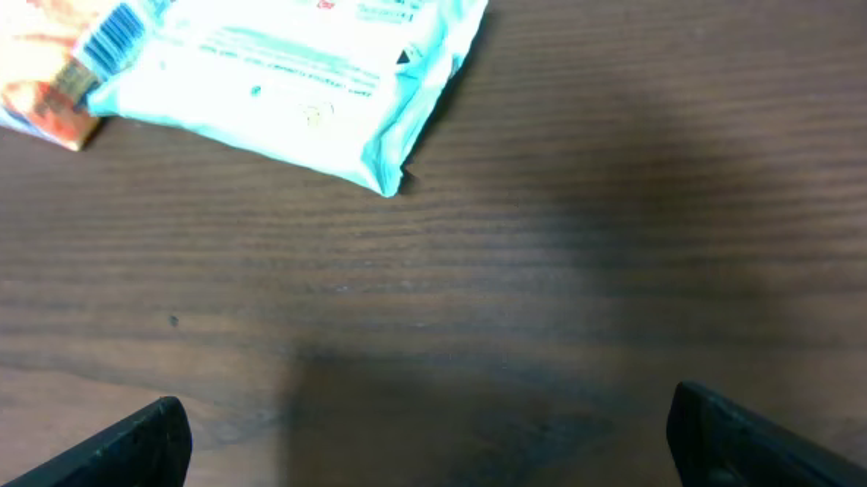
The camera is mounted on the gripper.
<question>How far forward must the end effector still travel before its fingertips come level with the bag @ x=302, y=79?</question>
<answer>3.0 inches</answer>
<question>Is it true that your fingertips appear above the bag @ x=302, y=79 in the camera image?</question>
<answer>no</answer>
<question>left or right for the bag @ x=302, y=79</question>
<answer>left</answer>
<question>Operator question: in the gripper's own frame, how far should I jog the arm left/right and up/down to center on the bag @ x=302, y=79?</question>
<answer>left: 1.4 inches, up: 2.4 inches</answer>
